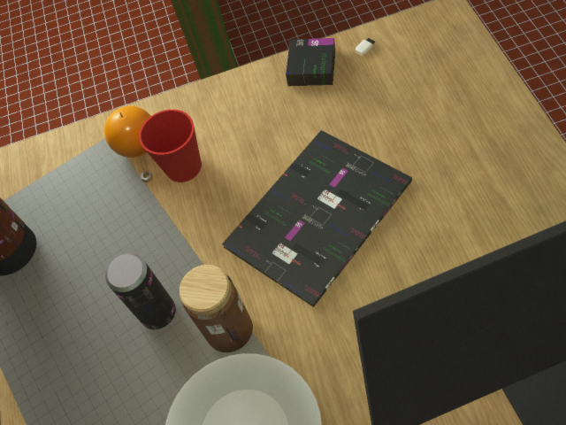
<question>Distance of the box @ (310,62) from the lens? No need to be exact.</question>
<answer>approx. 1.11 metres</answer>
<question>Distance of the book @ (317,216) from the lens? No need to be exact.</question>
<answer>approx. 0.98 metres</answer>
<question>Distance of the cup @ (169,138) from the lens? No need to be exact.</question>
<answer>approx. 1.05 metres</answer>
<question>Distance of the plug @ (364,47) from the lens? No need to be exact.</question>
<answer>approx. 1.13 metres</answer>
